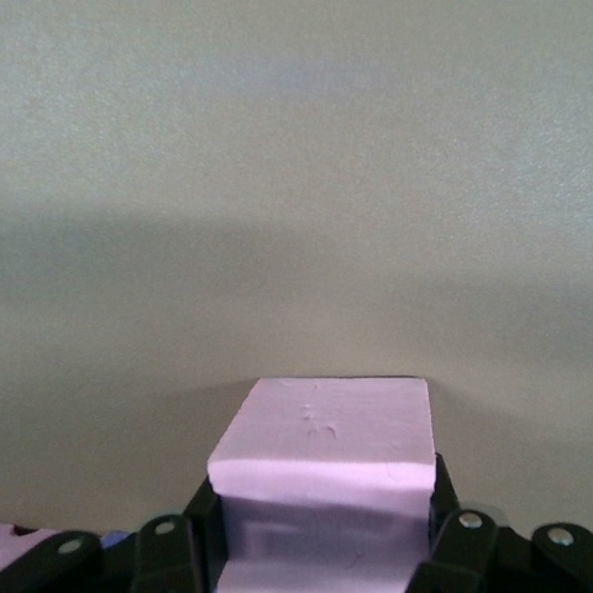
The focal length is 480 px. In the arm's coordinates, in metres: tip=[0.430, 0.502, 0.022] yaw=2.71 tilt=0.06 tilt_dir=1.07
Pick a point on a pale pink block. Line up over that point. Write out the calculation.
Pale pink block: at (325, 463)
Where the gripper would land: (330, 472)
Gap right in the image ≈ 0.001 m
Gap up in the image ≈ 0.024 m
Image right, in the arm's axes = (cos(yaw), sin(yaw)) = (cos(2.71), sin(2.71)) = (-0.908, 0.418)
Image up, in the arm's axes = (-sin(yaw), cos(yaw)) = (-0.418, -0.908)
Move = gap right × image right + gap up × image up = 0.001 × (-0.908, 0.418) + 0.024 × (-0.418, -0.908) = (-0.011, -0.021) m
Target = tip + move = (0.430, 0.502) + (-0.011, -0.021) = (0.419, 0.481) m
Distance to move = √((-0.011)² + (-0.021)²) = 0.024 m
Lined up before moving (within 0.02 m)? 0.024 ≥ 0.02, so no
